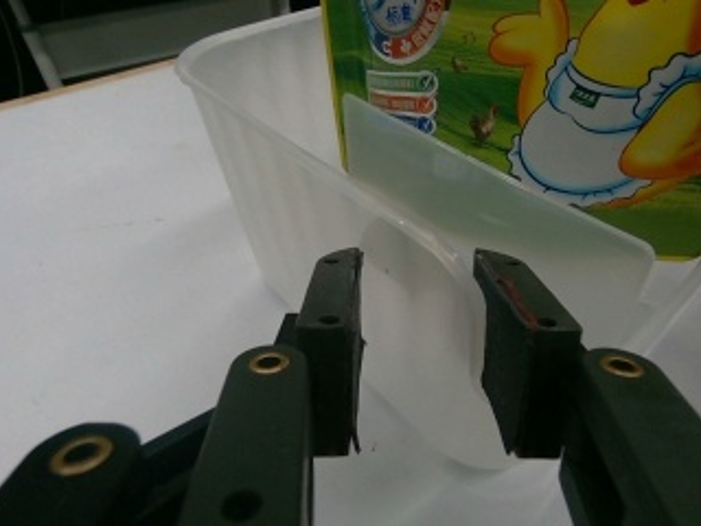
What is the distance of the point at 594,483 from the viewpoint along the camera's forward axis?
0.215 ft

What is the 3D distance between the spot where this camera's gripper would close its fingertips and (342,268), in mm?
28

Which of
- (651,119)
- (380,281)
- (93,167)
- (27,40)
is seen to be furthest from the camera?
(27,40)

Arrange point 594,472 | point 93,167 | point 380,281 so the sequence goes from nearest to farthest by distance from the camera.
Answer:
point 594,472 < point 380,281 < point 93,167

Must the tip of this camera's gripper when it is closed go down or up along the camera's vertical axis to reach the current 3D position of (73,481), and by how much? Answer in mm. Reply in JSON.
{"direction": "down", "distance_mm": 17}

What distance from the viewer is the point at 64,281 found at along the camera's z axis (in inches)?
8.21

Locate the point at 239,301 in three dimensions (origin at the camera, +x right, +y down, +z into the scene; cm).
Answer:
(-4.5, 1.6, 19.8)

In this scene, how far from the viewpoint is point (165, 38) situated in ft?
5.03

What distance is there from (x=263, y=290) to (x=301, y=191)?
0.10 meters

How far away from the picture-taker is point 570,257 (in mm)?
125

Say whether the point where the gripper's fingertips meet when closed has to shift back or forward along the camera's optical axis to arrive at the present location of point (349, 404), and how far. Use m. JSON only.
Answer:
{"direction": "back", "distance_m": 0.037}

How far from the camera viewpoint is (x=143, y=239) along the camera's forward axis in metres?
0.23

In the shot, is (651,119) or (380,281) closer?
(380,281)

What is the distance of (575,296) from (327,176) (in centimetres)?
8.3

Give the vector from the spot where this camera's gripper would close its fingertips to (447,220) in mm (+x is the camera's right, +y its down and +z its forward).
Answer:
(20, -23, 55)

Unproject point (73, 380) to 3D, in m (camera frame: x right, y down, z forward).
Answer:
(-0.098, 0.042, 0.172)

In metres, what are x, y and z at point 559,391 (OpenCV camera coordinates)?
(0.033, 0.020, 0.073)

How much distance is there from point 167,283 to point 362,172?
0.10 m

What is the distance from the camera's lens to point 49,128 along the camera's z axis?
12.12 inches

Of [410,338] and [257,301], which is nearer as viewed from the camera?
[410,338]

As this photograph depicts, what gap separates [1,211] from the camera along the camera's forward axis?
246 millimetres

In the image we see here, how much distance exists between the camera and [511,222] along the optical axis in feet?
0.46

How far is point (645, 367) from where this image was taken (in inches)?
2.60

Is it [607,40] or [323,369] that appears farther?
[607,40]

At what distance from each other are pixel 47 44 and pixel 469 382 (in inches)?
65.47

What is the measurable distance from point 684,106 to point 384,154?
97mm
